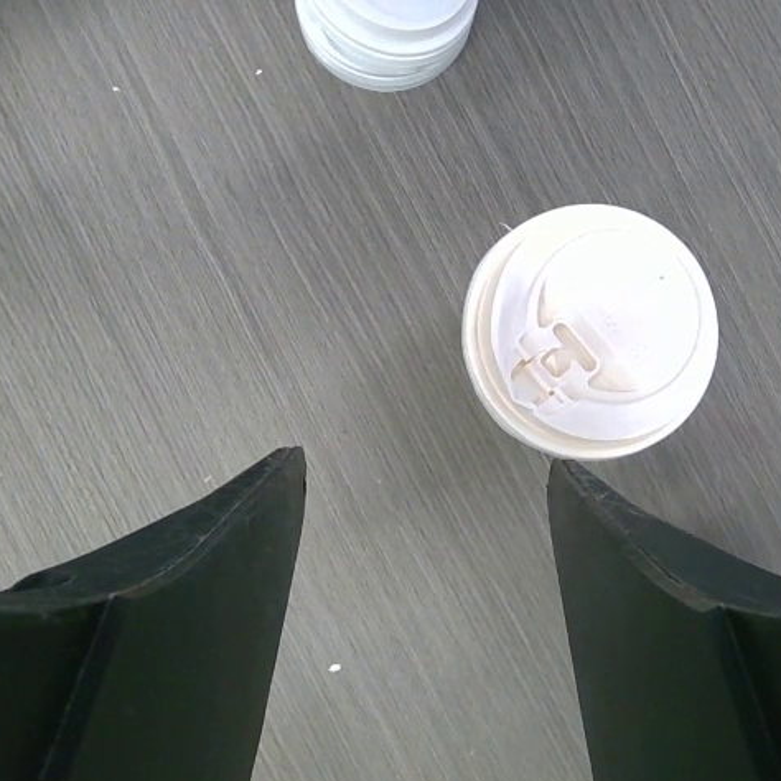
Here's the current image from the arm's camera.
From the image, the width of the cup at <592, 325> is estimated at 8.8 centimetres.
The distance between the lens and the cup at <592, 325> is 21.7 centimetres.
